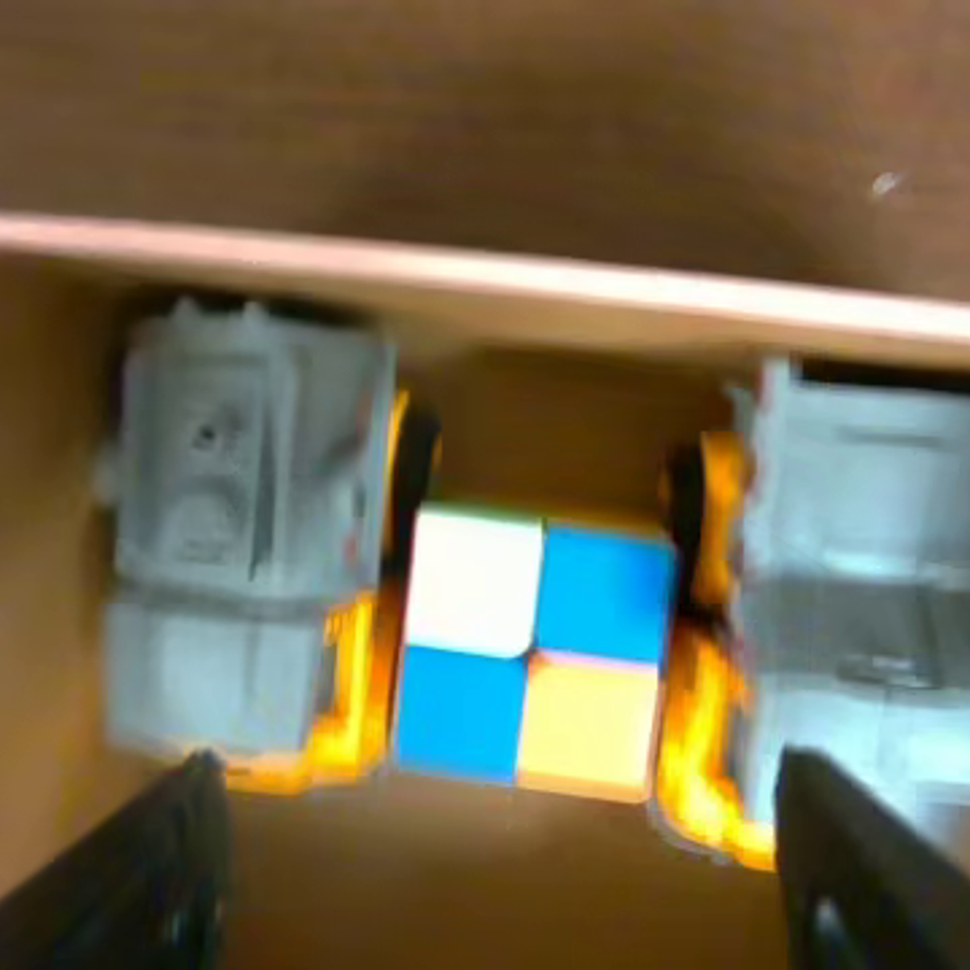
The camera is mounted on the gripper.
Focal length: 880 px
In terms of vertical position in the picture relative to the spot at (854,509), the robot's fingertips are further down.
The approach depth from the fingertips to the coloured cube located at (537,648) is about 0.07 meters.
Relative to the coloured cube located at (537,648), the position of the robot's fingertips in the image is lower.
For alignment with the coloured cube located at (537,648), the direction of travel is right.
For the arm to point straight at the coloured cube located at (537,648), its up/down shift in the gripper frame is 0.03 meters down.
